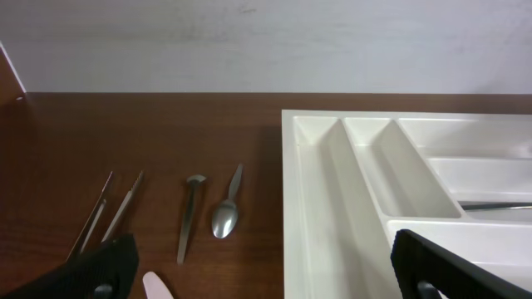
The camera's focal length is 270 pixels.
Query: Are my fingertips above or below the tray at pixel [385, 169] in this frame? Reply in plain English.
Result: In the frame, the fingertips are below the tray at pixel [385, 169].
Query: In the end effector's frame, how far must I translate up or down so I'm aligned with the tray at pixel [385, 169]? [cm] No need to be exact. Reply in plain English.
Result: The up/down move of the end effector in its own frame that lines it up with the tray at pixel [385, 169] is 13 centimeters down.
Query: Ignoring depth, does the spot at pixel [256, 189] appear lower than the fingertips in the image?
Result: No.
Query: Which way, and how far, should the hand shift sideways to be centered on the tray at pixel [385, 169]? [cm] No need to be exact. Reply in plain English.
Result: Laterally, the tray lies away from the gripper tips by 17 centimeters to the right.
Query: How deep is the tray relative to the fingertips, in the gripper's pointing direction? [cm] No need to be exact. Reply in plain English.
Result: For the fingertips to be even with the tray, the arm must advance 27 centimeters.
